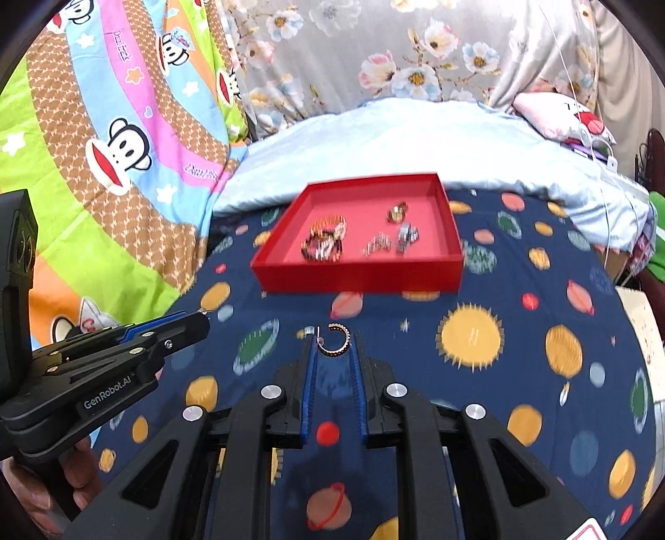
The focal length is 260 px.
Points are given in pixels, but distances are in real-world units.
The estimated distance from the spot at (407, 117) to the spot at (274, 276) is 885 millimeters.
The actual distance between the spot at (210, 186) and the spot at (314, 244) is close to 403 millimeters.
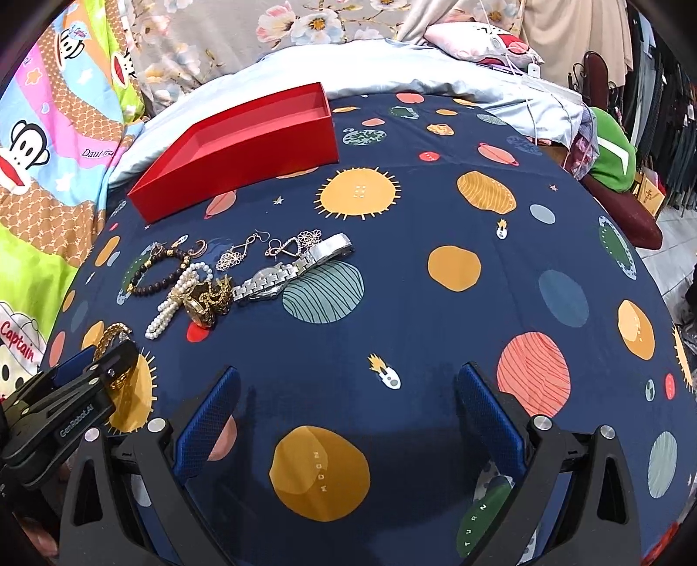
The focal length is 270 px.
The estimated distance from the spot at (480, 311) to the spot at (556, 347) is 51 millimeters.
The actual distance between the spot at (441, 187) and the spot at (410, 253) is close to 80 millimeters.
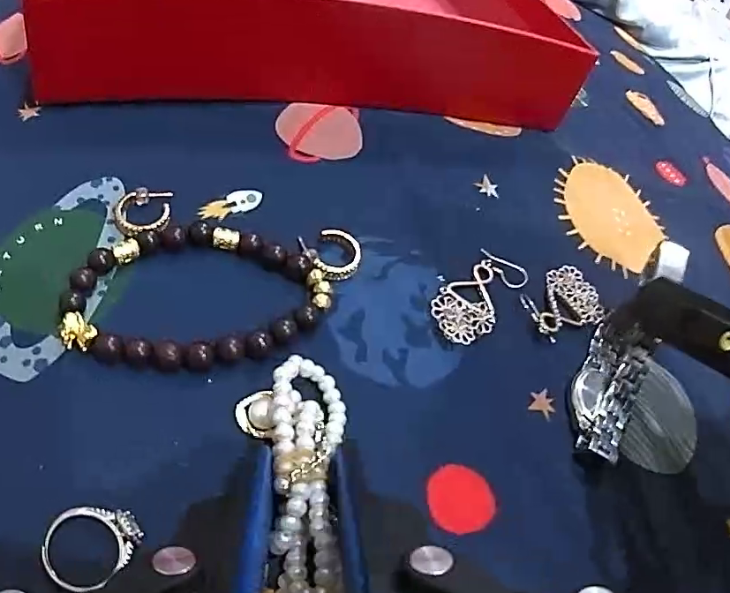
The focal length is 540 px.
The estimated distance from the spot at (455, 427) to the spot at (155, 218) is 110 millimeters.
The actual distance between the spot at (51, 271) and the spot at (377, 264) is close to 101 millimeters.
